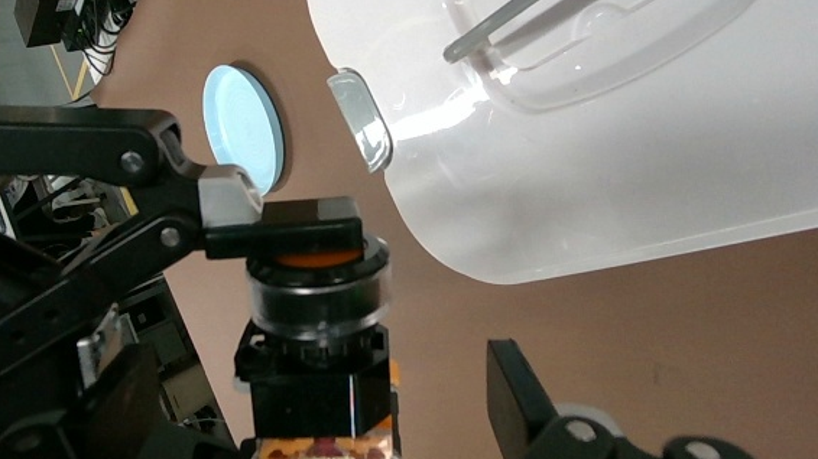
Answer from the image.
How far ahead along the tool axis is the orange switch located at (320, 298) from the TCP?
1.8cm.

